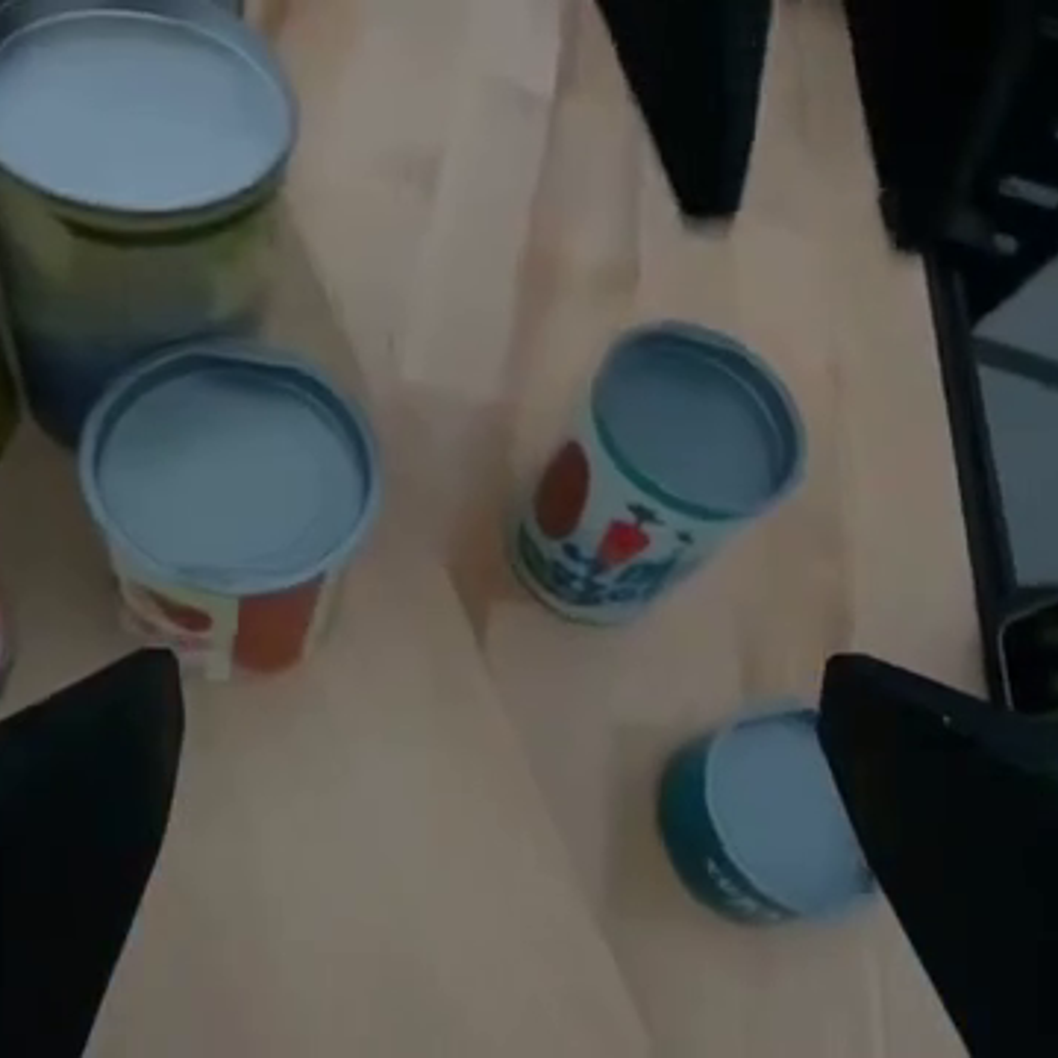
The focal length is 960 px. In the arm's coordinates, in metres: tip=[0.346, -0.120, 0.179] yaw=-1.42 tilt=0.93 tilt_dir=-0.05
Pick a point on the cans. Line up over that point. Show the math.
Cans: pixel (230, 483)
Where the gripper would land: (330, 912)
Offset right in the image ~ -0.036 m
Offset up in the image ~ 0.078 m
Image right, in the arm's axes = (cos(yaw), sin(yaw)) = (cos(-1.42), sin(-1.42)) = (0.150, -0.989)
Image up, in the arm's axes = (-sin(yaw), cos(yaw)) = (0.989, 0.150)
Move = offset right * image right + offset up * image up = -0.036 * (0.150, -0.989) + 0.078 * (0.989, 0.150) = (0.072, 0.047) m
New position = tip + move = (0.346, -0.120) + (0.072, 0.047) = (0.418, -0.073) m
Length of the move = sqrt(0.072**2 + 0.047**2) = 0.086 m
Lined up already (within 0.02 m)? 0.086 >= 0.02, so no
